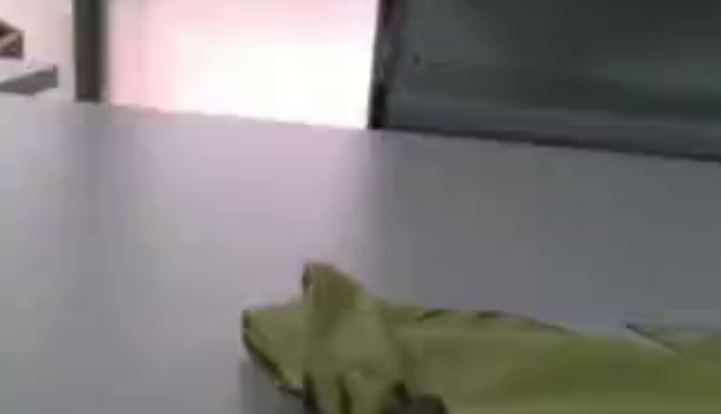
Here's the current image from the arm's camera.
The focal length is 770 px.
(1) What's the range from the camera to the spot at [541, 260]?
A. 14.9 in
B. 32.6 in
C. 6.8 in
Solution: A. 14.9 in
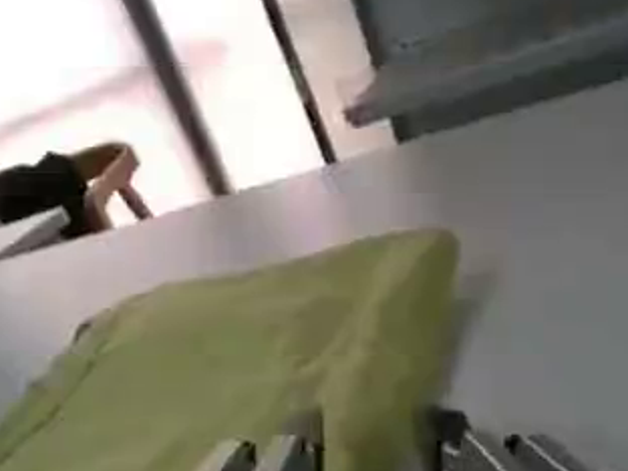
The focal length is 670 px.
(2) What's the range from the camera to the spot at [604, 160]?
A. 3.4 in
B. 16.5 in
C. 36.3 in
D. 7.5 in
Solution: B. 16.5 in
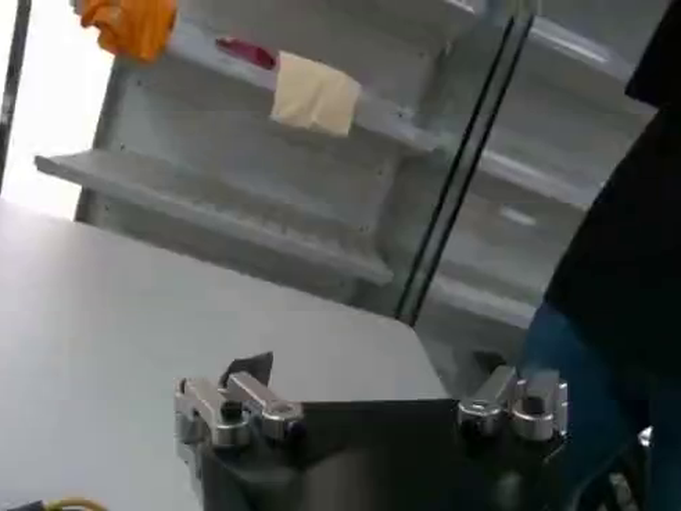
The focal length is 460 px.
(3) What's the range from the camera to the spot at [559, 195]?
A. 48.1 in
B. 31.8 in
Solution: A. 48.1 in
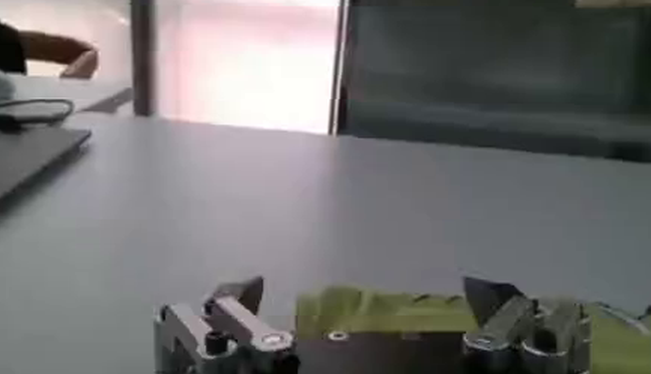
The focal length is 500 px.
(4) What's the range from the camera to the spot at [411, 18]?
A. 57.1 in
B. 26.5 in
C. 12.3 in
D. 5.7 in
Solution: A. 57.1 in
